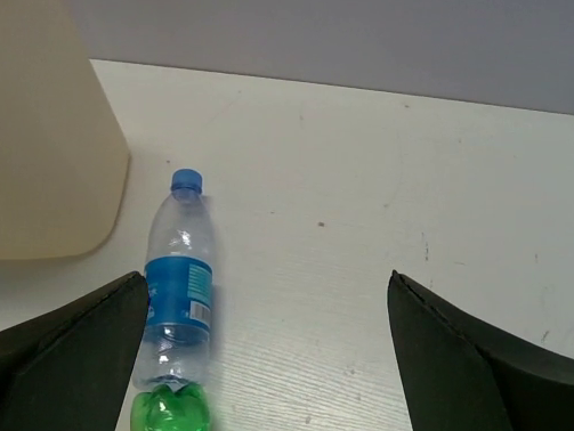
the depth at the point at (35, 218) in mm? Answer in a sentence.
From the lens, the point at (35, 218) is about 412 mm away.

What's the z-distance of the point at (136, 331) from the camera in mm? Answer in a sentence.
The distance from the camera to the point at (136, 331) is 139 mm.

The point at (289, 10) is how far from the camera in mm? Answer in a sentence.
The range from the camera to the point at (289, 10) is 530 mm.

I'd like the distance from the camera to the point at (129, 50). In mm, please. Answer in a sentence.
From where the picture was taken, the point at (129, 50) is about 646 mm away.

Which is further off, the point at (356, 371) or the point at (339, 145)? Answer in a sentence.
Of the two, the point at (356, 371) and the point at (339, 145), the farther is the point at (339, 145).

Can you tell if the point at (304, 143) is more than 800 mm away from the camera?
No.

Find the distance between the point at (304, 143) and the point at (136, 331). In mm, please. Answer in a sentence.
The point at (136, 331) lies at a distance from the point at (304, 143) of about 432 mm.

